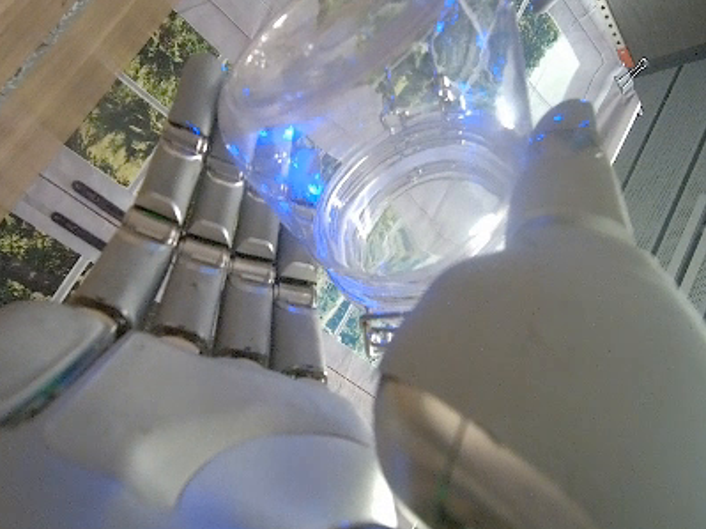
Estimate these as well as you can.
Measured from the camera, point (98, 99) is 47.2 centimeters away.
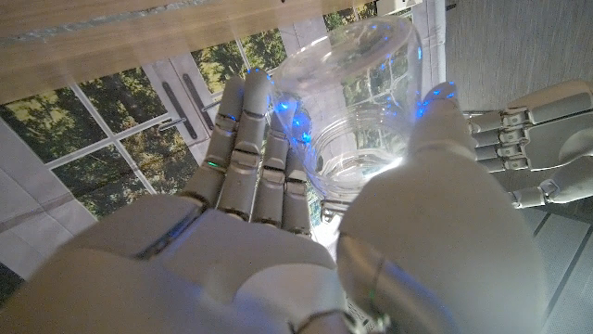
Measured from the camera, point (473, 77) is 159.7 centimeters away.
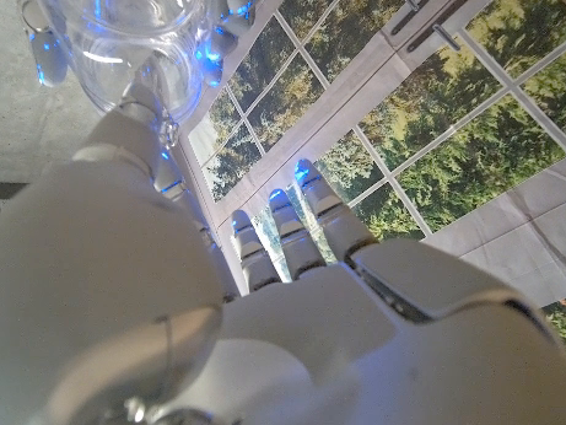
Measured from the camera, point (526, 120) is 43.2 centimeters away.
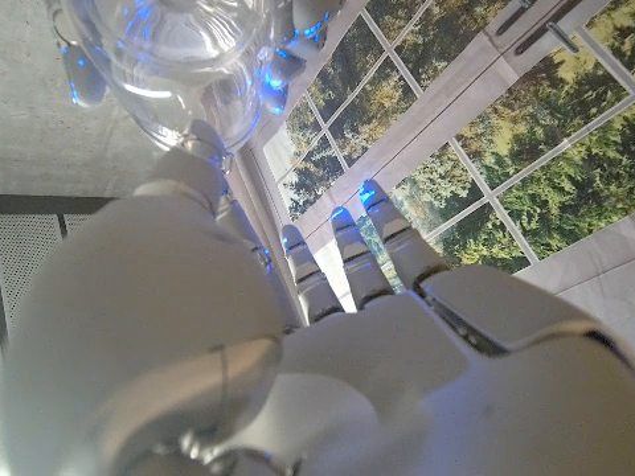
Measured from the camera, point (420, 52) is 54.9 centimeters away.
